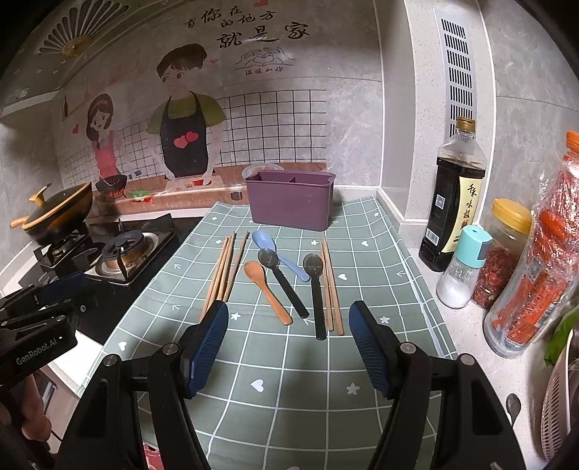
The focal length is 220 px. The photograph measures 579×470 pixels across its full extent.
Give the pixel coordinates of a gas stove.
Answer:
(123, 253)

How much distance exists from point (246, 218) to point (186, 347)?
484mm

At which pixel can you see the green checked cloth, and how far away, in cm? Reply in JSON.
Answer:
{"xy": [290, 365], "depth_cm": 22.0}

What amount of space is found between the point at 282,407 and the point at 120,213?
85.3 cm

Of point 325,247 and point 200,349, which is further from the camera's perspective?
point 325,247

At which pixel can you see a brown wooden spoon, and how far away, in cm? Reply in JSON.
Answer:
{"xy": [268, 293], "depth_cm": 31.4}

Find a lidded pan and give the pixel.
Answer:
[58,213]

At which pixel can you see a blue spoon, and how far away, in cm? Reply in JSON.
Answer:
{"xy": [264, 240], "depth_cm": 42.1}

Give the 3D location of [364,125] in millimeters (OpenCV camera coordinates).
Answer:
(185, -296, 467)

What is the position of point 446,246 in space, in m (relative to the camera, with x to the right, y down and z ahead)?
(0.262, 0.001, 0.302)

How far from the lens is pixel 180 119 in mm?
498

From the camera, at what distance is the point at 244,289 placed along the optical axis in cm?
33.2

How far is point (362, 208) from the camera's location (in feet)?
1.714

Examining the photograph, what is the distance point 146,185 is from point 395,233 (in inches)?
29.09

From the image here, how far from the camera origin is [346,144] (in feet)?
1.644

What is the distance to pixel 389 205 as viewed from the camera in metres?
0.451

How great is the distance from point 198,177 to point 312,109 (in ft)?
1.206

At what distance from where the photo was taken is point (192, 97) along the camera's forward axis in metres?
0.461

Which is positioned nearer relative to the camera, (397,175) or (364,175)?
(397,175)

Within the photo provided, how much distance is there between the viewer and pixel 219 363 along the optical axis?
0.222 meters

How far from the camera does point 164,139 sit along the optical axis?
0.531 m

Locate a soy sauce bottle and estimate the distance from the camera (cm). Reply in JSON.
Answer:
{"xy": [452, 195], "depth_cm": 26.2}

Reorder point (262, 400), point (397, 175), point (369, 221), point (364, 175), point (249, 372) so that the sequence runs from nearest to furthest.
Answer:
point (262, 400)
point (249, 372)
point (397, 175)
point (369, 221)
point (364, 175)
